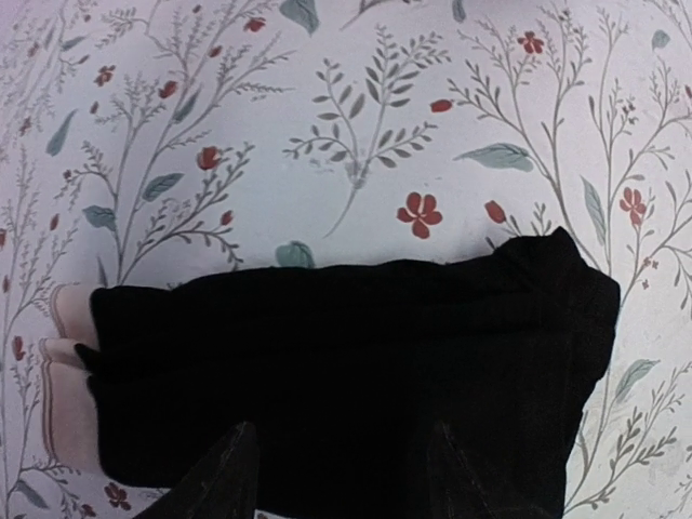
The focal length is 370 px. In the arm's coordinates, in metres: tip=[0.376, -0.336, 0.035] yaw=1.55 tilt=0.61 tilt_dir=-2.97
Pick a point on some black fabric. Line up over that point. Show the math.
Black fabric: at (344, 361)
Where the gripper would land: (350, 424)
Error right in the picture ≈ -0.002 m
Error up in the picture ≈ 0.020 m
Picture right, in the arm's axes = (cos(yaw), sin(yaw)) = (cos(1.55), sin(1.55)) = (0.021, 1.000)
Picture up, in the arm's axes = (-sin(yaw), cos(yaw)) = (-1.000, 0.021)
Move = error right × picture right + error up × picture up = -0.002 × (0.021, 1.000) + 0.020 × (-1.000, 0.021) = (-0.020, -0.002) m
New position = tip + move = (0.376, -0.336) + (-0.020, -0.002) = (0.356, -0.338) m
Length of the move = √((-0.020)² + (-0.002)²) = 0.02010 m
Lined up before the move (within 0.02 m)? 0.02010 ≥ 0.02, so no
